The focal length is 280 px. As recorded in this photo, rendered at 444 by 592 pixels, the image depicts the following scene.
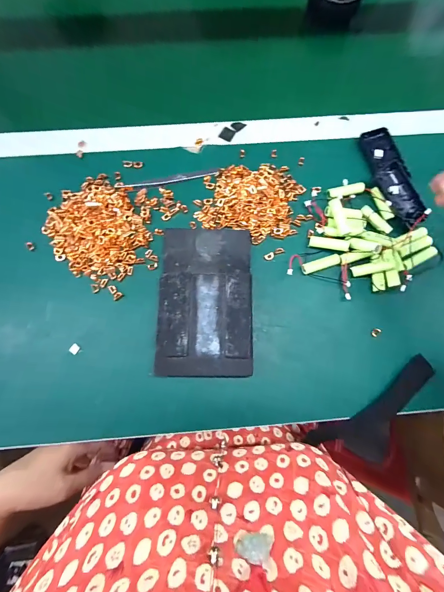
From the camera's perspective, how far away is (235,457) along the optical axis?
286 mm

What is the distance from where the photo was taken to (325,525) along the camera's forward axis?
0.723 ft

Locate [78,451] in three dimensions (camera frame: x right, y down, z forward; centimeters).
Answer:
(-18.5, 20.0, 36.3)

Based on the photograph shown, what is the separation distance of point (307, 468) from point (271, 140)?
16.94 inches

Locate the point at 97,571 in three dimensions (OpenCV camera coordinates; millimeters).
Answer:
(-91, 202, 206)

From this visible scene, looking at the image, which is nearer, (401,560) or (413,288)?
(401,560)

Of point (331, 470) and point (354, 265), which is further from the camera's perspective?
point (354, 265)

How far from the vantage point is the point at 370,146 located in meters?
0.420

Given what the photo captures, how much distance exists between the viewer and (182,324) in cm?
33.6

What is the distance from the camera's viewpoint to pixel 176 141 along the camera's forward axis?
426 millimetres

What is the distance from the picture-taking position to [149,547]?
0.702 ft

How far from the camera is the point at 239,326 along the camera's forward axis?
13.38 inches

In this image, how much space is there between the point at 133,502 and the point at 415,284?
0.412 m

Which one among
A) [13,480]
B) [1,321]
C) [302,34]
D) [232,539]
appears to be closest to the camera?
[232,539]

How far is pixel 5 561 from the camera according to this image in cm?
29.1

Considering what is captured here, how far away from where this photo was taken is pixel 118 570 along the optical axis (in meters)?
0.204

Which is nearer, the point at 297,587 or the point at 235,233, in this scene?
the point at 297,587

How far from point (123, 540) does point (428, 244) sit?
0.478 meters

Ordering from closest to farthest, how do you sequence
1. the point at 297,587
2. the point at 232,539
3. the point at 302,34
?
the point at 297,587, the point at 232,539, the point at 302,34

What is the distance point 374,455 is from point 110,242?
3.041ft

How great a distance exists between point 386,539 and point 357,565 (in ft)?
0.128

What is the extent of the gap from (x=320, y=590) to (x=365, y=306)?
11.50 inches

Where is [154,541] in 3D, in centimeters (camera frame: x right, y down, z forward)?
(-5.2, 18.9, 21.7)
